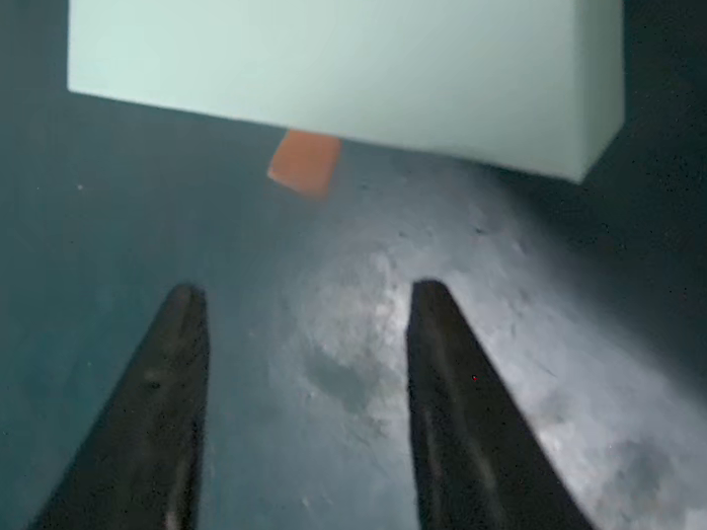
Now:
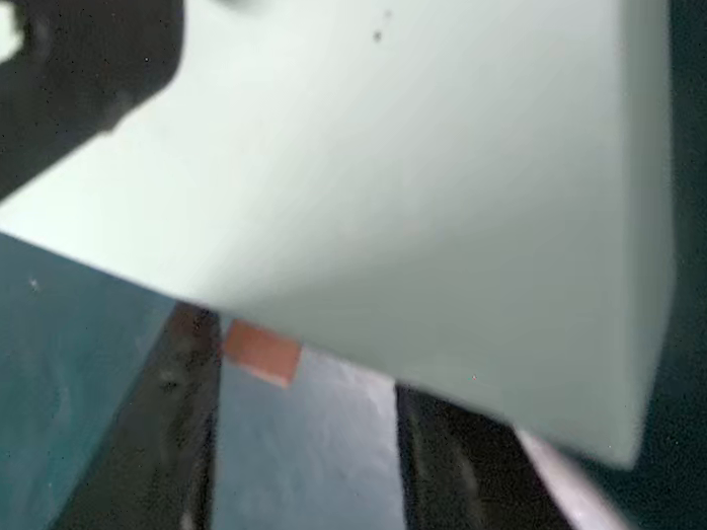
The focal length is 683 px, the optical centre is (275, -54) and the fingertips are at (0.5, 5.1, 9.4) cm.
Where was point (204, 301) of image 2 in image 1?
[265, 117]
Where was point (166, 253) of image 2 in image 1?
[232, 85]
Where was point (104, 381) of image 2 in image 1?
[145, 264]
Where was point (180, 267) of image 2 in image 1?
[246, 94]
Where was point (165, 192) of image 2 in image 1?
[237, 34]
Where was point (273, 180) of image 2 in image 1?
[322, 18]
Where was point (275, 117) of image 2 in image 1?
out of view
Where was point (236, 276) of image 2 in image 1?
[292, 93]
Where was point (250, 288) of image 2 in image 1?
[302, 100]
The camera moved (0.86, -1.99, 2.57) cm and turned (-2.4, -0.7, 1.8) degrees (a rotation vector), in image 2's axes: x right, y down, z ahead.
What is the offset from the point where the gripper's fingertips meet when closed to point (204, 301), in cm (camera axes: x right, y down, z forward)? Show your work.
Match in image 1: (265, 117)
Lens distortion: small
With the camera's turn undone = (265, 117) rotated by (2.4, 0.7, -1.8) degrees = (278, 87)
Shift in y = 87 - 301 = -214 px
Pixels from centre = 87 - (-54) = 141 px
Depth = (focal length × move down - pixels from centre × move ahead) / shift = (683 × (-1.99) - 141 × 2.57) / (-214) = (-1359.17 - 362.37) / (-214) = -1721.54 / (-214) = 8.0 cm
Right of the camera ≈ -0.8 cm
Down from the camera ≈ 3.9 cm
Offset = (right, down, depth) - fingertips = (-0.8, 3.9, 8.0) - (0.5, 5.1, 9.4) = (-1.3, -1.2, -1.4) cm
Between the fingers? maybe
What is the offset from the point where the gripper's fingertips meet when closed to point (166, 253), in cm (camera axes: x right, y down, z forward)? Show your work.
Match in image 1: (232, 85)
Lens distortion: small
With the camera's turn undone = (232, 85) rotated by (2.4, 0.7, -1.8) degrees = (245, 57)
Shift in y = 57 - 253 = -196 px
Pixels from centre = 57 - (-54) = 111 px
Depth = (focal length × move down - pixels from centre × move ahead) / shift = (683 × (-1.99) - 111 × 2.57) / (-196) = (-1359.17 - 285.27) / (-196) = -1644.44 / (-196) = 8.4 cm
Right of the camera ≈ -1.3 cm
Down from the camera ≈ 3.5 cm
Offset = (right, down, depth) - fingertips = (-1.3, 3.5, 8.4) - (0.5, 5.1, 9.4) = (-1.8, -1.6, -1.0) cm
Between the fingers? no
